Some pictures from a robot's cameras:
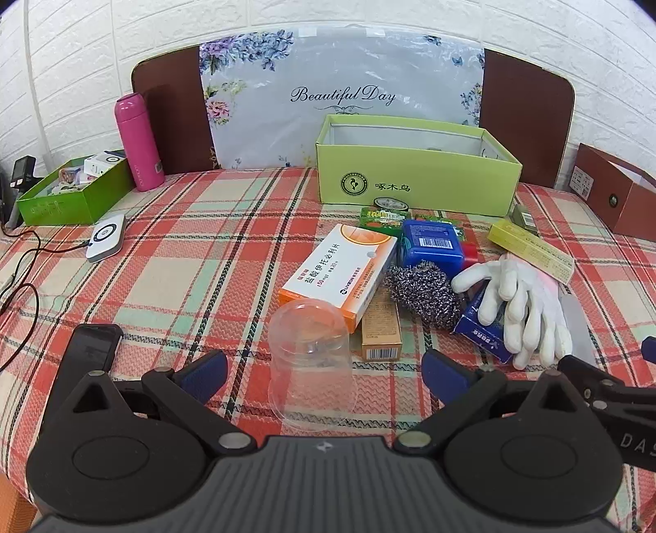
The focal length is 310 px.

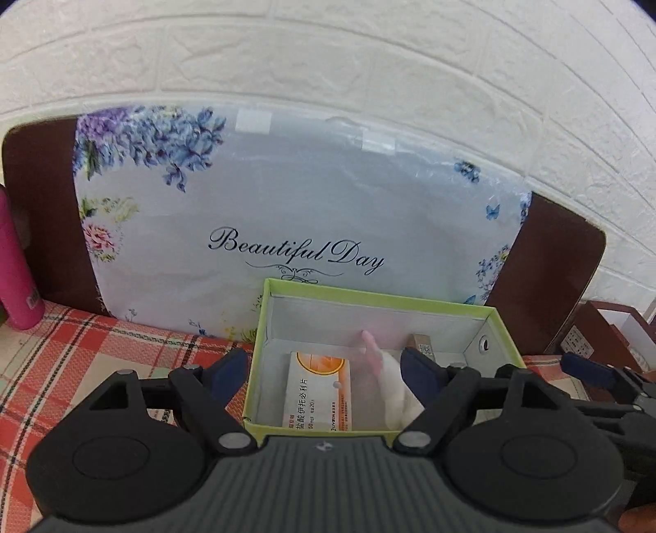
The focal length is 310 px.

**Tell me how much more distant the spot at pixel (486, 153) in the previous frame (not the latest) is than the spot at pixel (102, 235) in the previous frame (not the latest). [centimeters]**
By about 7.3 cm.

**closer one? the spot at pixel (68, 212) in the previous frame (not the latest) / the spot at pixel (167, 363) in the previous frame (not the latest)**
The spot at pixel (167, 363) in the previous frame (not the latest), by the look of it.

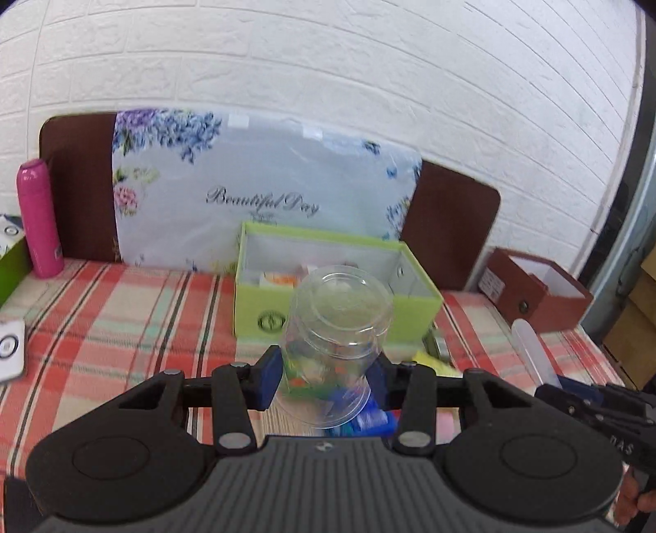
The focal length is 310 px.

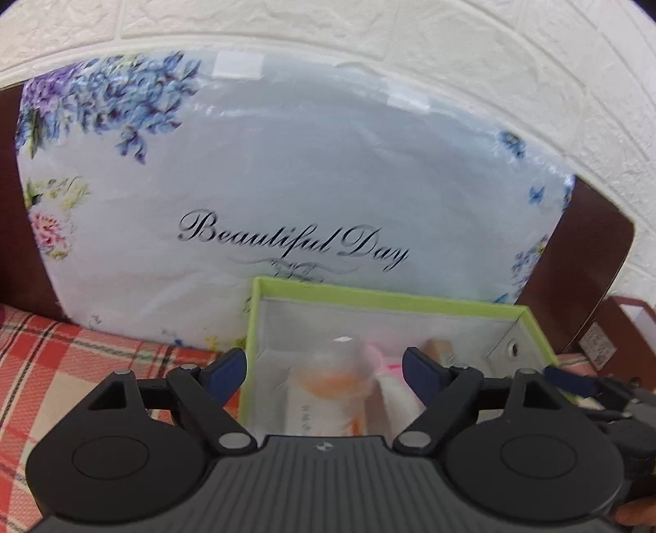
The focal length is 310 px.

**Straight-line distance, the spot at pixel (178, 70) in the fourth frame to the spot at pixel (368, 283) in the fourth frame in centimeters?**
About 20.9 cm, straight-line.

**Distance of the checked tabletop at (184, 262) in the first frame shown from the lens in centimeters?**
33.3 cm.

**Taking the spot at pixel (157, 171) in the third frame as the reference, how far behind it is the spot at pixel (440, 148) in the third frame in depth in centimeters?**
Approximately 9.2 cm.

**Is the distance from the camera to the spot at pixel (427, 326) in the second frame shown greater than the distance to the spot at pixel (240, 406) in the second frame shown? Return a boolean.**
true

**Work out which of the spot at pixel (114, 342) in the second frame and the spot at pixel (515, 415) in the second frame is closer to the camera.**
It looks like the spot at pixel (515, 415) in the second frame is nearer.

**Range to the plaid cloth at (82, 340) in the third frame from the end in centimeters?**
It's roughly 28.1 cm from the lens.

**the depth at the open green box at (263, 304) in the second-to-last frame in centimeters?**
Somewhere near 34.9 cm.

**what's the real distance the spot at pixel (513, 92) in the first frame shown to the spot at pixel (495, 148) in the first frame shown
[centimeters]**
Roughly 13.6 cm.

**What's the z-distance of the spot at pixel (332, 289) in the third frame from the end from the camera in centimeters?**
Somewhere near 31.1 cm.

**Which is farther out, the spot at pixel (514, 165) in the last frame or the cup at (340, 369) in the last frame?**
Probably the cup at (340, 369) in the last frame.

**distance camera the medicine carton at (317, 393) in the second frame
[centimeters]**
28.4 cm.

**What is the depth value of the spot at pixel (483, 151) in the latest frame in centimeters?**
Roughly 18.5 cm.

